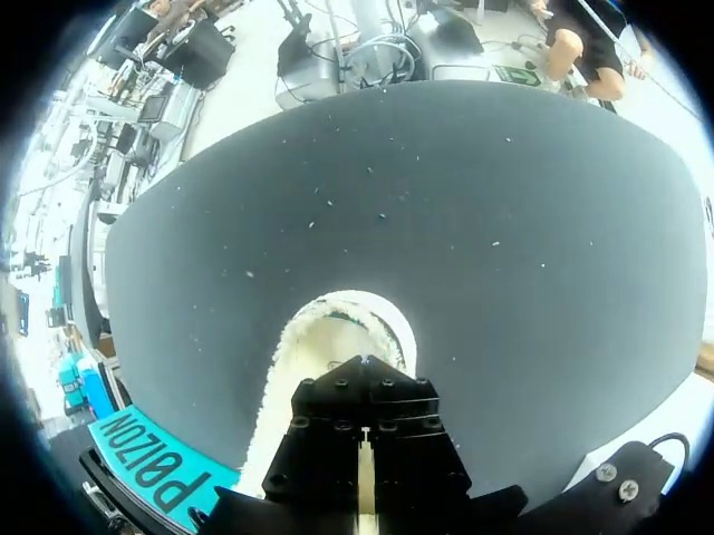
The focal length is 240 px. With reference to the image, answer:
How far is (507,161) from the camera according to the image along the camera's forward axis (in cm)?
12.5

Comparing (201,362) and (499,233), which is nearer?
(499,233)

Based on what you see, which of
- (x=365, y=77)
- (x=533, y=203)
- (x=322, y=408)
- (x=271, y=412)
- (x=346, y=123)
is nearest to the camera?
(x=322, y=408)

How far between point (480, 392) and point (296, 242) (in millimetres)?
165

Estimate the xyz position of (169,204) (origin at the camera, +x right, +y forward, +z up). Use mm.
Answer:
(-225, 193, 81)

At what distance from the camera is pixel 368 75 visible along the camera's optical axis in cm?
66.7

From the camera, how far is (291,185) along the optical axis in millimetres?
157

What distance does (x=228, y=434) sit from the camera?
185 millimetres

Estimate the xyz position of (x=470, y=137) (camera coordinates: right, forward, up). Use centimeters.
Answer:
(7.3, 12.9, 9.4)

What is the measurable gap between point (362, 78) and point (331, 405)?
0.948 m

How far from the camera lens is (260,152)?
163 mm

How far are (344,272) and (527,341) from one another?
0.435ft

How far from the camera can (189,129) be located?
1091 millimetres

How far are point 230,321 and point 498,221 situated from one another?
0.701ft

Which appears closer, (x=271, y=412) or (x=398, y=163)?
(x=271, y=412)

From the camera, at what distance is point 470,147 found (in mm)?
130

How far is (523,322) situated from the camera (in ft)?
0.415

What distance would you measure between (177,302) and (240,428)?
0.146m

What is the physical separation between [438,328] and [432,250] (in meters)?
0.048

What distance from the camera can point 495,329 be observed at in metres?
0.131

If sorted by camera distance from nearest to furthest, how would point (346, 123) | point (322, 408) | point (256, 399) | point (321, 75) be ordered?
point (322, 408), point (346, 123), point (256, 399), point (321, 75)

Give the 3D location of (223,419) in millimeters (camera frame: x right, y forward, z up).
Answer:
(-150, 184, -155)

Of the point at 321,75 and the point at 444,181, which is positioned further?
the point at 321,75
